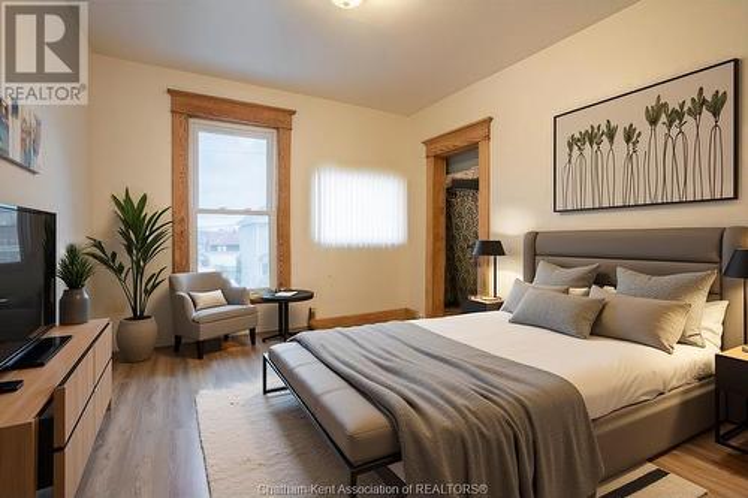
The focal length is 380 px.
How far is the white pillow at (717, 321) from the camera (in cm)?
236.5
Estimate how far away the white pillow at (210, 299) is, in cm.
386.7
